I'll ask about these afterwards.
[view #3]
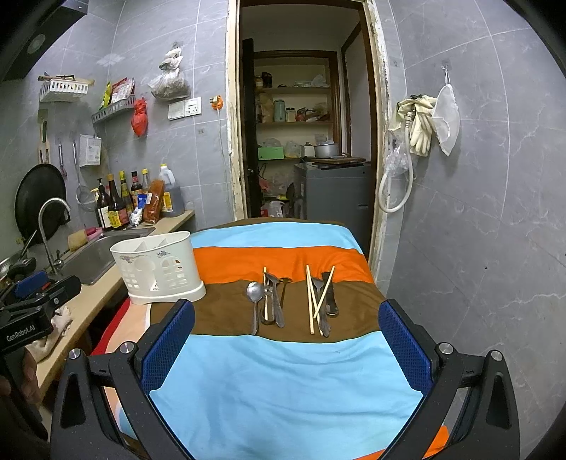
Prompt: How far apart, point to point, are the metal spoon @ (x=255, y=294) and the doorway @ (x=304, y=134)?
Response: 83.4 inches

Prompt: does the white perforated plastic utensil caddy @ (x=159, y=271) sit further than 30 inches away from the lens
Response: No

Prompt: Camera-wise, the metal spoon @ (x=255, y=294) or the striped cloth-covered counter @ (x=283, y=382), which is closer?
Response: The striped cloth-covered counter

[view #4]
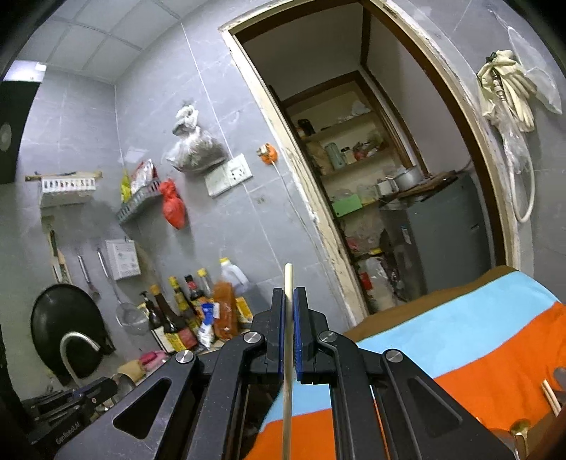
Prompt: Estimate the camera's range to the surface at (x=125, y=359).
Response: 21.3 inches

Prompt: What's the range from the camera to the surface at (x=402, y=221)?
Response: 39.9 inches

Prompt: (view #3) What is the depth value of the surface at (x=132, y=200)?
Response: 35.2 inches

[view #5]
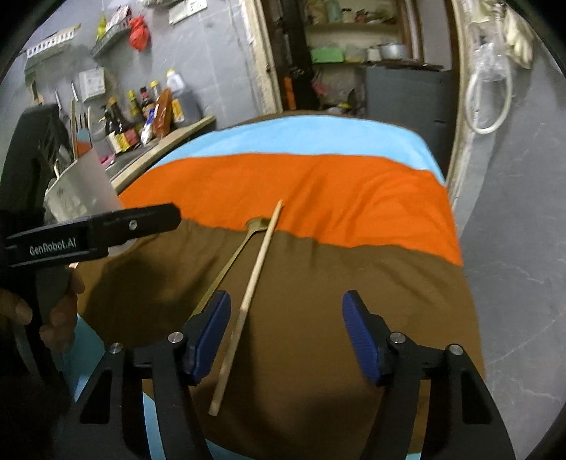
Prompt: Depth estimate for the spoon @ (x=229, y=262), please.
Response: 6.7 inches

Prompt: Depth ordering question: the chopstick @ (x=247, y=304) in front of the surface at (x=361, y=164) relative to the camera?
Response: Yes

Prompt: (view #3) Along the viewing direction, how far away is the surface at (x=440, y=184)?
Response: 26.6 inches

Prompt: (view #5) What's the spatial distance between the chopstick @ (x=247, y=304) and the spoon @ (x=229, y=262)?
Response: 1.7 inches

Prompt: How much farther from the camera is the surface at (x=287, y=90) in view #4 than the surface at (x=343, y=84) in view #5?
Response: 9.5 inches

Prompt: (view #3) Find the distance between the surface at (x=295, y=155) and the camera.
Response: 82.3 inches

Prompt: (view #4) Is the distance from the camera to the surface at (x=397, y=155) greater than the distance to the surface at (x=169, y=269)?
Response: Yes

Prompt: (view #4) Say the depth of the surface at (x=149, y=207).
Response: 31.5 inches

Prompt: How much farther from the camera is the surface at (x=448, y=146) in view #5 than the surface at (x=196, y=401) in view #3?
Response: 25.7 inches

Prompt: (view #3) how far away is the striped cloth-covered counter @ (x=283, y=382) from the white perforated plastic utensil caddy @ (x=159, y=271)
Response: 11.3 inches

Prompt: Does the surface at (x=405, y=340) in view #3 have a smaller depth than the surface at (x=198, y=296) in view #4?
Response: Yes

